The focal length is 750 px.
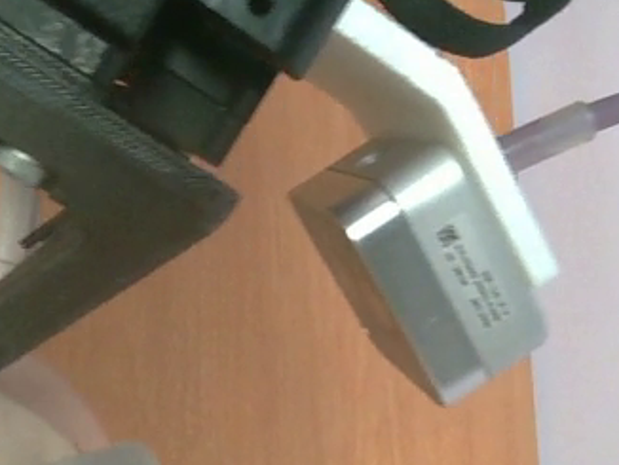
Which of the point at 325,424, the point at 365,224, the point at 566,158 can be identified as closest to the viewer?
the point at 365,224

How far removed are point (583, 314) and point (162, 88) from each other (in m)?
0.51

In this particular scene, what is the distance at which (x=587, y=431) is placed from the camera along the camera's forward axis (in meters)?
0.55

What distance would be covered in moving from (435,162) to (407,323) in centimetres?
2.6

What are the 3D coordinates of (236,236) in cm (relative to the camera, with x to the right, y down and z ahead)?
(-3.7, 0.2, 37.5)

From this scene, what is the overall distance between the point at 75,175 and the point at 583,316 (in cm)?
52.9

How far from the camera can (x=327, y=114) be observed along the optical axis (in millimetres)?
440

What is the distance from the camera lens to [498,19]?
1.985ft

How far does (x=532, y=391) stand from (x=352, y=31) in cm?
50.2

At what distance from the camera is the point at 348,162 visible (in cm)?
14.0

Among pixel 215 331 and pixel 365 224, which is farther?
pixel 215 331

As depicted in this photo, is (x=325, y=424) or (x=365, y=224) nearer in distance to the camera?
(x=365, y=224)

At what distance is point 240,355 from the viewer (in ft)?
1.20

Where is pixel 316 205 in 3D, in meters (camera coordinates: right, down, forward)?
(0.001, -0.004, 0.129)

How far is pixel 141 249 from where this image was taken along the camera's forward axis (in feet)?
0.31

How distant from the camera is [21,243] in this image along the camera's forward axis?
0.13 m

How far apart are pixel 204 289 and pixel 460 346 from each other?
0.24m

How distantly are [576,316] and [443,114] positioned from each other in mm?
485

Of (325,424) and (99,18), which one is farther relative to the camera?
(325,424)

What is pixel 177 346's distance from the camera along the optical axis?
1.111 feet

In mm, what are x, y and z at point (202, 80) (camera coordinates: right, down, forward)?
(-17, -23, 115)

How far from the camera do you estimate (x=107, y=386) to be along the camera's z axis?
1.013ft

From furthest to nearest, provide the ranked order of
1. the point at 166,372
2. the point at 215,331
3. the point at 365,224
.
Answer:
1. the point at 215,331
2. the point at 166,372
3. the point at 365,224
